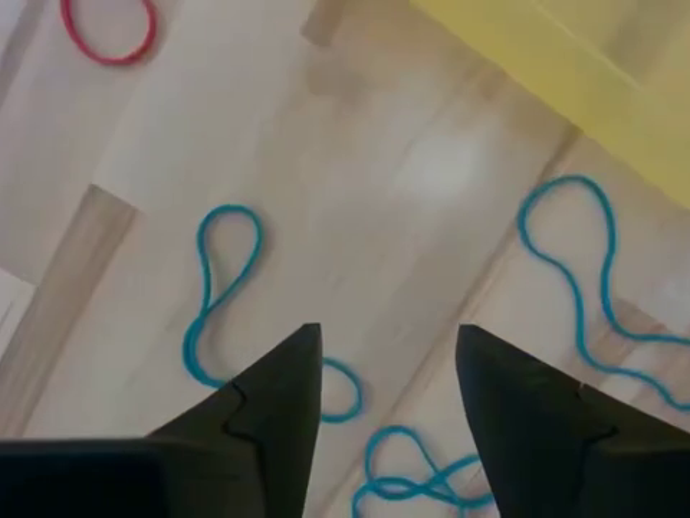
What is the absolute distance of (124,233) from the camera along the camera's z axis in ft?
0.648

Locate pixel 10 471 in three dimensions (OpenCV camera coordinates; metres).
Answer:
(-0.025, 0.016, 0.035)

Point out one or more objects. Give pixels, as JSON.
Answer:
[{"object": "blue band", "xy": [209, 308]}]

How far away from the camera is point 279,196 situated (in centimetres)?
19.7

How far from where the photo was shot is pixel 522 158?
19.7 cm

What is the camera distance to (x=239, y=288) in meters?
0.204

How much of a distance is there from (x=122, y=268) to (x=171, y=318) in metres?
0.030

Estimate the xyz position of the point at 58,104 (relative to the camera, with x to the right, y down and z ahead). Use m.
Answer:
(-0.115, -0.062, 0.187)

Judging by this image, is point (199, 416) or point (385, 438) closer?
point (199, 416)

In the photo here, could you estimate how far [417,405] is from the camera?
0.217 m

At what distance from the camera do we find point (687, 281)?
21.0 centimetres

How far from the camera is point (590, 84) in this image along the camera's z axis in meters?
0.192

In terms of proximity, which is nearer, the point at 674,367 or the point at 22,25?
the point at 22,25

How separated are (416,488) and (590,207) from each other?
15.5 centimetres

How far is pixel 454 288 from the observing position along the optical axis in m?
0.207

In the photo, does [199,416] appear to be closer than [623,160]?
Yes

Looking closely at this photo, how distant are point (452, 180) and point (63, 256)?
0.554 ft

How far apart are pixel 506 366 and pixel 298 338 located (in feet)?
0.135
